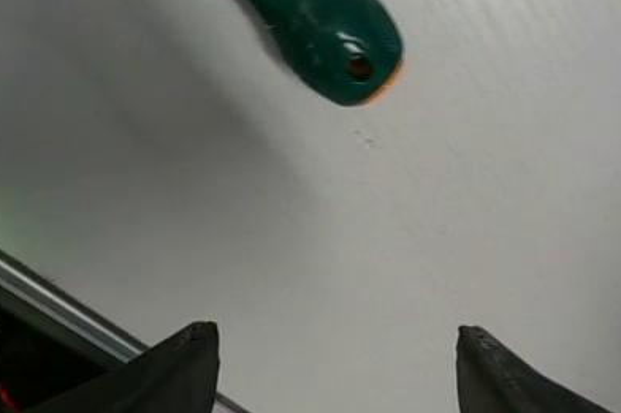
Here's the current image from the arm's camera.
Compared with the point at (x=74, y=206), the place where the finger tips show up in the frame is lower.
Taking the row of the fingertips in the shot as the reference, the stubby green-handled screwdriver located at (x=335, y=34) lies above it.
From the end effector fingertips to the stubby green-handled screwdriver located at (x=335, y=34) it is 0.090 meters.
